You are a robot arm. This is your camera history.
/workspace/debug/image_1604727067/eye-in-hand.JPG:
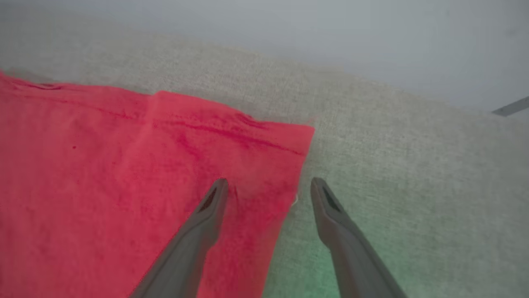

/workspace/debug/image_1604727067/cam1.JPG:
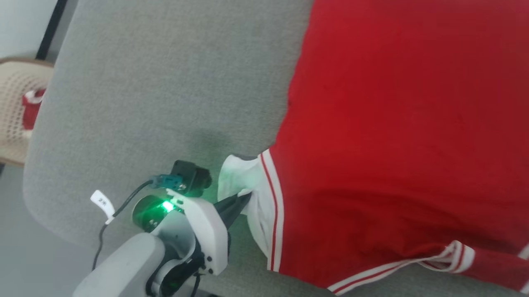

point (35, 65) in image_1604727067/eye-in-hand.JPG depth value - 169 millimetres
